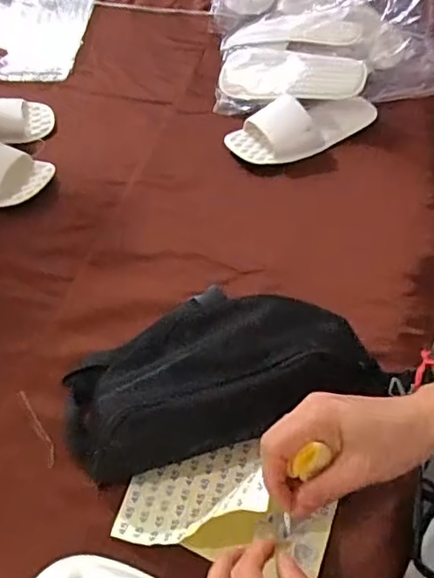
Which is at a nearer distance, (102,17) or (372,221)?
(372,221)

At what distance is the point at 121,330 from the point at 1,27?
0.736 meters

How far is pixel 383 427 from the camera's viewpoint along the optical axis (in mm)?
401

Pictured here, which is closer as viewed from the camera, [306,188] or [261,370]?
[261,370]

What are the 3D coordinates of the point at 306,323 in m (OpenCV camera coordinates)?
(0.086, 0.032, 0.550)

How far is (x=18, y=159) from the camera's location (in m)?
0.736

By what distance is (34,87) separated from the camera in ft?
2.936

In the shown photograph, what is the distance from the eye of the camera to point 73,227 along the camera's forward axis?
0.699 m

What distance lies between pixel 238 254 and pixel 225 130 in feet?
0.789

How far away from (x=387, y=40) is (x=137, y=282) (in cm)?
57.2

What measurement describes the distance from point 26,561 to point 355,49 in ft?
2.705

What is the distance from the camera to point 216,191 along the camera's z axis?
2.490 feet

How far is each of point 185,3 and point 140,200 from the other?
0.577 meters

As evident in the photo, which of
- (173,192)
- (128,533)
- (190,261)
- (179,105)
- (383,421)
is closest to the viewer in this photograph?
(383,421)

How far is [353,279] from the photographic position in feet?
2.181

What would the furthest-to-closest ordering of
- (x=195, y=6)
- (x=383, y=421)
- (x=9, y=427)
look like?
(x=195, y=6) → (x=9, y=427) → (x=383, y=421)

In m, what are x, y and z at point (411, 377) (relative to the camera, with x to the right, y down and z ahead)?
(0.194, 0.086, 0.580)

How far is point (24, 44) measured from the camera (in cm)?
95.5

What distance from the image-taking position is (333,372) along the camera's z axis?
0.524m

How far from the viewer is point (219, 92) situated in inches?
33.96

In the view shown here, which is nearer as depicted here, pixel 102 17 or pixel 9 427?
pixel 9 427

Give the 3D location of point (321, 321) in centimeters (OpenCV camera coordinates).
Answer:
(10.1, 3.0, 55.4)

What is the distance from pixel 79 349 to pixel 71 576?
22.0cm
